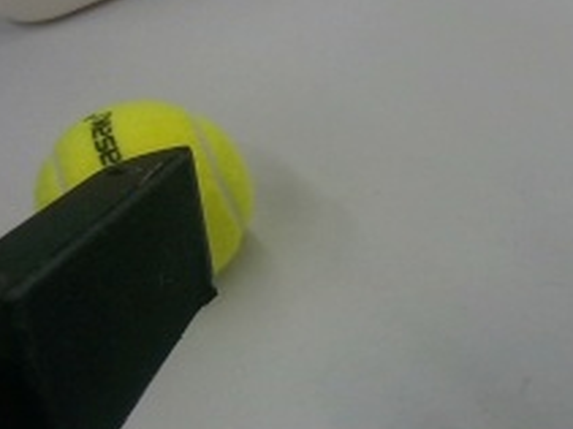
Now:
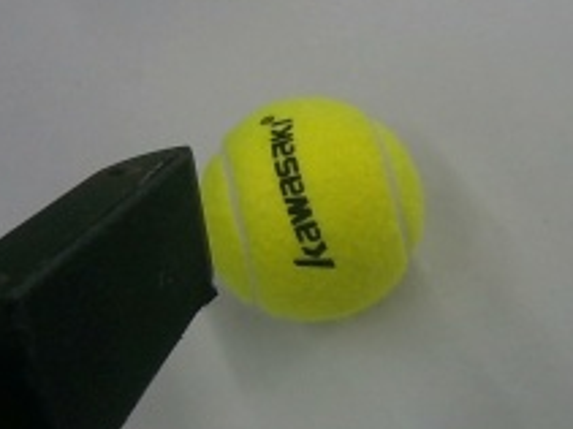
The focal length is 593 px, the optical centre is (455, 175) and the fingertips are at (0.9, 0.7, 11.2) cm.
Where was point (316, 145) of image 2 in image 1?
[131, 123]
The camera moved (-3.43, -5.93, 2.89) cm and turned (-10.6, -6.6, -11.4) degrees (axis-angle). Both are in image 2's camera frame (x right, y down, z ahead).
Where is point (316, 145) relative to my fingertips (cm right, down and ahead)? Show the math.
Same point in image 1: (131, 123)
Lens distortion: small
With the camera's turn undone = (131, 123) rotated by (10.6, 6.6, 11.4) degrees = (230, -41)
Disparity in y = -41 - 145 = -186 px
Pixels from centre = -41 - 175 = -216 px
Depth = (focal length · move down - pixels from centre · move ahead) / disparity = (593 · (-5.93) - (-216) · 2.89) / (-186) = (-3516.49 - (-624.24)) / (-186) = -2892.25 / (-186) = 15.5 cm
Right of the camera = (x - centre x) · depth / focal length = (316 - 455) · 15.5 / 593 = -3.6 cm
Down from the camera = (y - centre y) · depth / focal length = (145 - 175) · 15.5 / 593 = -0.8 cm
From the fingertips = (right, down, depth) - fingertips = (-3.6, -0.8, 15.5) - (0.9, 0.7, 11.2) = (-4.5, -1.5, 4.3) cm
Would the fingertips close on that exact spot? no
